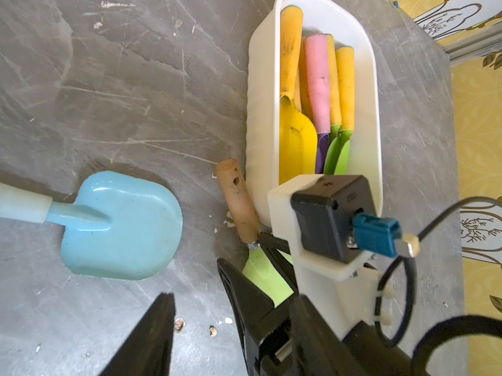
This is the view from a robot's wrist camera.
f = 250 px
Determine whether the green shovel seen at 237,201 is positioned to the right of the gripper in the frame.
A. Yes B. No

A.

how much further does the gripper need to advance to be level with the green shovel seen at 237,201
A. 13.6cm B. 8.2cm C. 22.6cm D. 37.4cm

A.

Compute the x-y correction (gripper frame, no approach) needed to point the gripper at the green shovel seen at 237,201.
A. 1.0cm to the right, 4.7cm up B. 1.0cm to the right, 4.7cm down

B.

